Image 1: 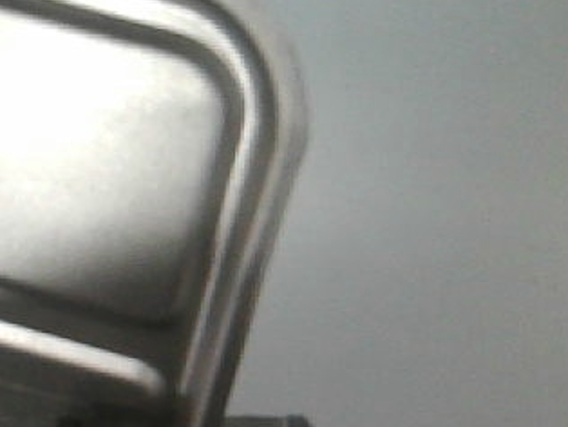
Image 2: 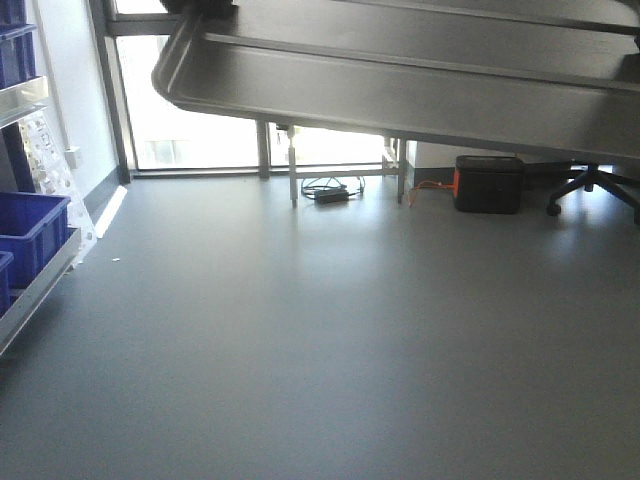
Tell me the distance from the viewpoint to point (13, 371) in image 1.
About 4.6 inches
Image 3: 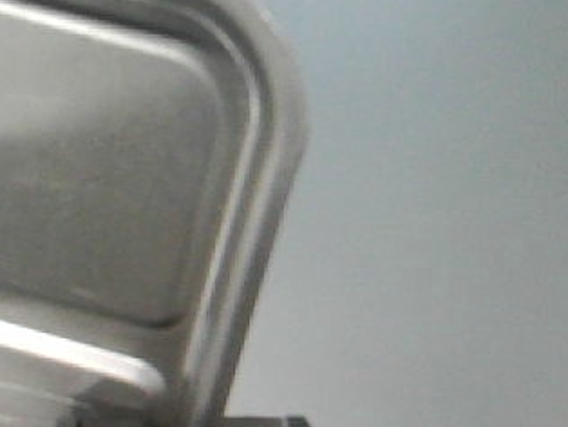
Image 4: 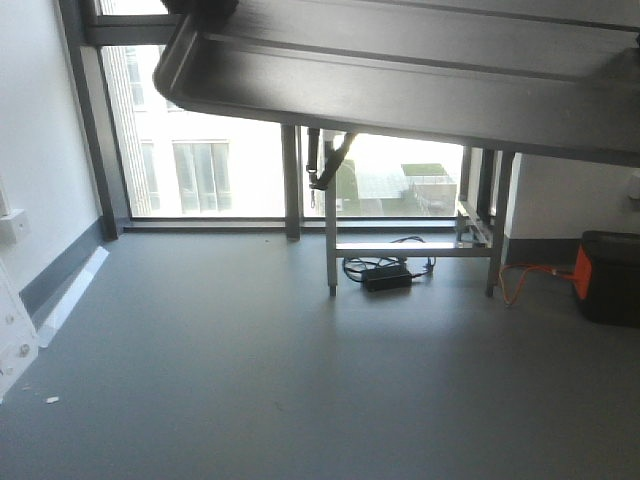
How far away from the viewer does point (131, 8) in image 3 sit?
About 4.1 inches
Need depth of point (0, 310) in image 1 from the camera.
About 4.6 inches
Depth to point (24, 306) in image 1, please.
About 4.6 inches
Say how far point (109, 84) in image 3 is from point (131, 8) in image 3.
About 0.4 inches
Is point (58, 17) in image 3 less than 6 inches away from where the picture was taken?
Yep
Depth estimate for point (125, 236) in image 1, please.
About 4.5 inches
